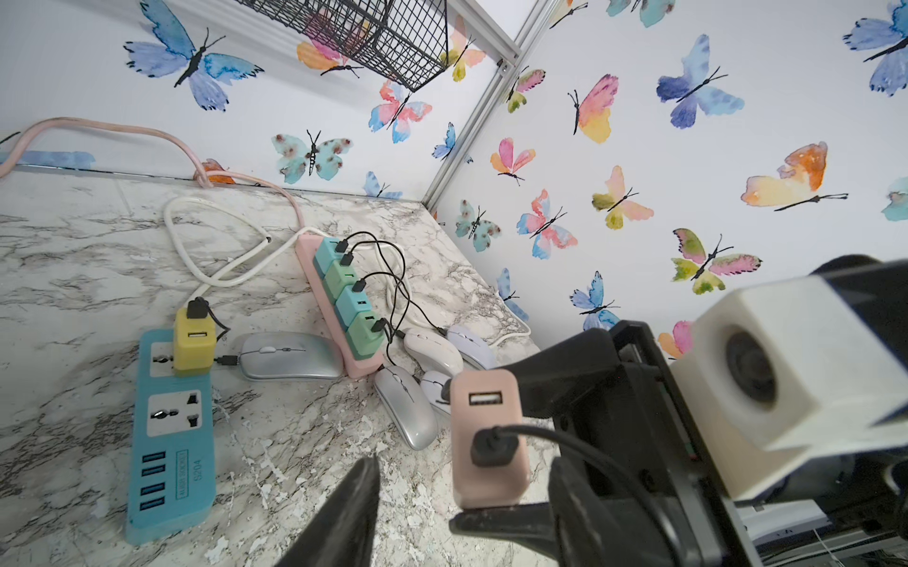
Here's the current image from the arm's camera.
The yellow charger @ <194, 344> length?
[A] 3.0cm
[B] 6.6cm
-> [B] 6.6cm
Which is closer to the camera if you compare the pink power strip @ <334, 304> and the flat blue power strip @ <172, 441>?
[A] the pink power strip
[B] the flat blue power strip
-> [B] the flat blue power strip
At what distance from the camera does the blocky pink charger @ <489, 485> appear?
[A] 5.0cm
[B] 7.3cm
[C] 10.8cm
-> [C] 10.8cm
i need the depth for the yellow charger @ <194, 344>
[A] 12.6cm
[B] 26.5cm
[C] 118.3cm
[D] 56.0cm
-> [B] 26.5cm
